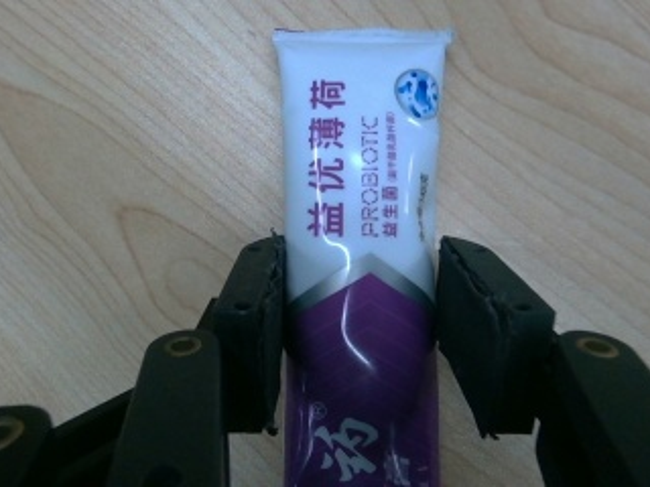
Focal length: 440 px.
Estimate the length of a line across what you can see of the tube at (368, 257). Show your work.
Real span ≈ 2.8 cm
Opposite edges: (287, 257), (431, 257)
Apparent span = 431 - 287 = 144 px
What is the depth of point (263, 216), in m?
0.12
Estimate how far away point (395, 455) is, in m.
0.08
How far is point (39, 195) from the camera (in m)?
0.12
